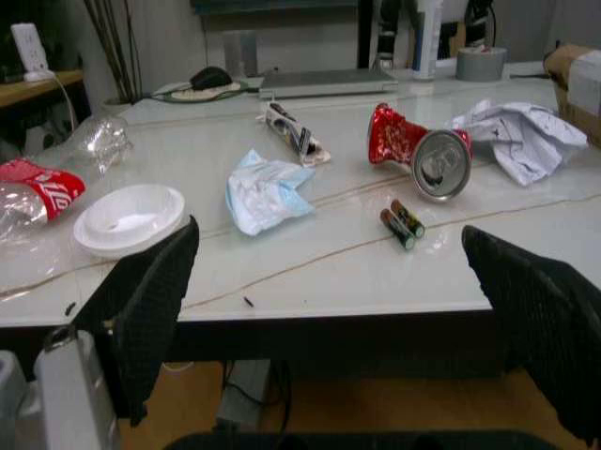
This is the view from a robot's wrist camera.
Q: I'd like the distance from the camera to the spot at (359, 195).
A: about 32 cm
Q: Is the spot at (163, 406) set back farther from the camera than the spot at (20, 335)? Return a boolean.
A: true
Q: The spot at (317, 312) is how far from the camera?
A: about 21 cm
